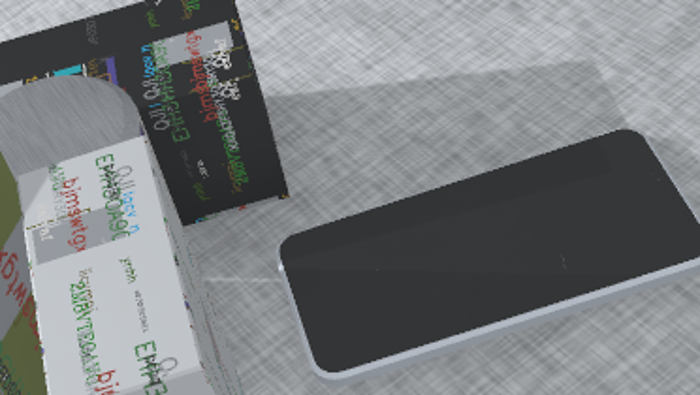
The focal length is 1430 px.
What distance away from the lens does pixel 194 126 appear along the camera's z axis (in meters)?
0.566

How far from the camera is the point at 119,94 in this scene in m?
0.486

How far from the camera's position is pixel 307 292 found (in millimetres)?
561

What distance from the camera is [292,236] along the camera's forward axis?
582 millimetres

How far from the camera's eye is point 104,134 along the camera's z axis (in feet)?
1.553

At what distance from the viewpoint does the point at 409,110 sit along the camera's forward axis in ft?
2.068

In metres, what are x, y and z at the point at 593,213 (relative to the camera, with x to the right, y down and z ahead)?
(0.093, 0.006, 0.565)

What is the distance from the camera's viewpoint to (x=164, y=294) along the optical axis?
35.7 cm

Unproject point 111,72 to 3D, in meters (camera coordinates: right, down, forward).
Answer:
(-0.096, -0.050, 0.569)

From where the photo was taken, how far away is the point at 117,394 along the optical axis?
13.37 inches

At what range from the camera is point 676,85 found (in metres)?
0.614
